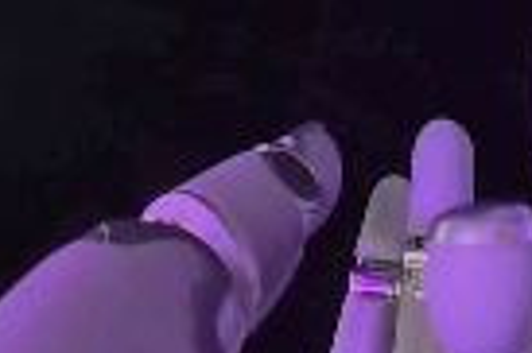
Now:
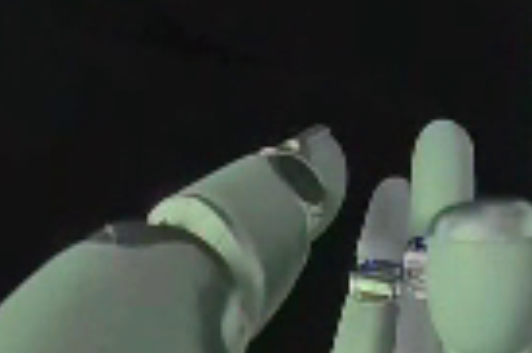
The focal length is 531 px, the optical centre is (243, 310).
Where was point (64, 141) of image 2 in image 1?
[86, 112]
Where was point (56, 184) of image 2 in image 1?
[79, 155]
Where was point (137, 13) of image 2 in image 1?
out of view
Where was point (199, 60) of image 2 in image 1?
[222, 24]
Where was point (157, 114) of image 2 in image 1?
[180, 80]
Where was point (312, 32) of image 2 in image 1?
out of view
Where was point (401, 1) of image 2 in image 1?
out of view
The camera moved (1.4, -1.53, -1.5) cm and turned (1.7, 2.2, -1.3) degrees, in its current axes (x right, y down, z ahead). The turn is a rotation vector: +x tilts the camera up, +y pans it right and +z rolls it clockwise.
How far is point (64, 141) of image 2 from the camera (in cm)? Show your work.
Match in image 1: (86, 112)
Lens distortion: too large to triangulate
Depth by eye ≈ 76.7 cm
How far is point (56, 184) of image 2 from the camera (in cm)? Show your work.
Match in image 1: (79, 155)
Lens distortion: too large to triangulate
Depth by eye ≈ 75.1 cm
